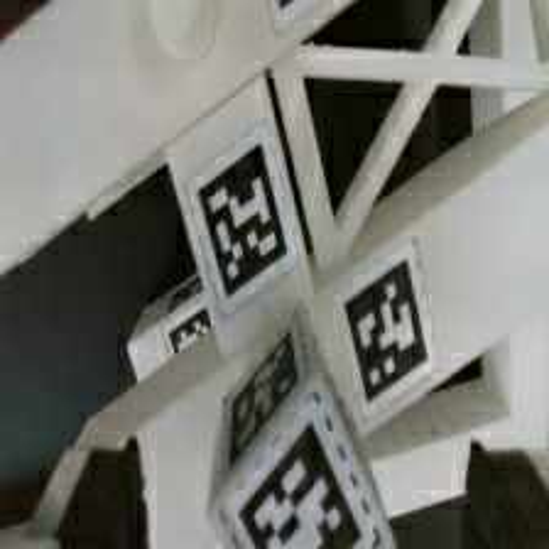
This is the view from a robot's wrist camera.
**Question:** The square tag at (386, 322) would vanish from the frame earliest under a pan in which direction, right or left?
**Answer:** left

**Question:** Which side should I shove the square tag at (386, 322) from, right or left, so it slides out of the frame across the more distant side edge?
**Answer:** right

